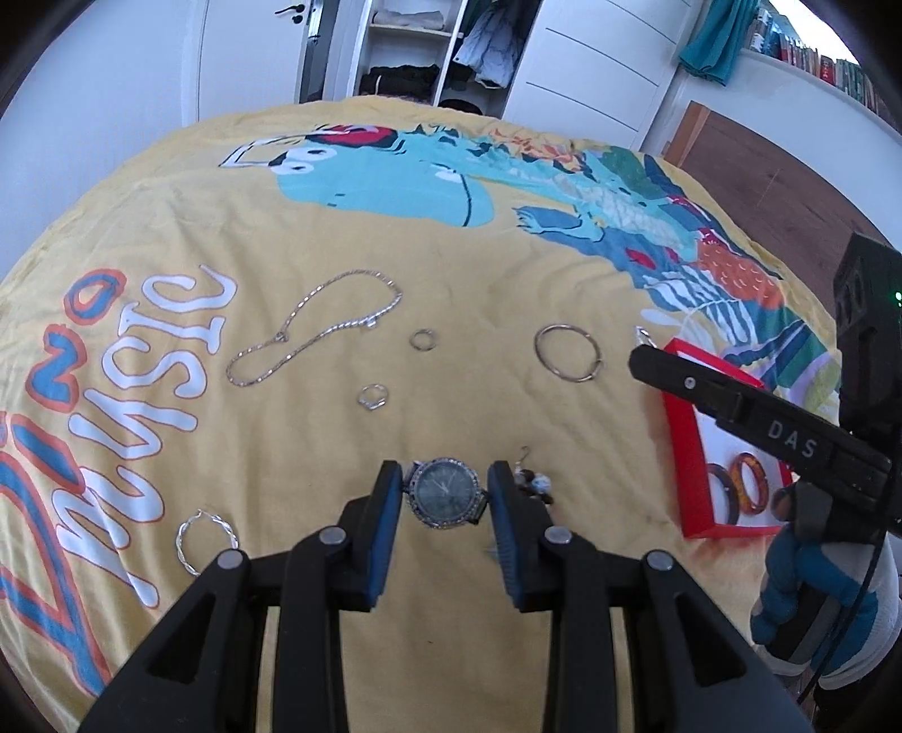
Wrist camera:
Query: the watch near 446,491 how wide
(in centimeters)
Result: About 2.4 cm.
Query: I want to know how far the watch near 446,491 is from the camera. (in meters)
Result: About 0.110 m.
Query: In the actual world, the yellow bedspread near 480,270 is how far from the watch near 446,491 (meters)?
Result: About 0.284 m.
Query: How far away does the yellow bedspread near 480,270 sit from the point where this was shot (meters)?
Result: About 0.348 m.
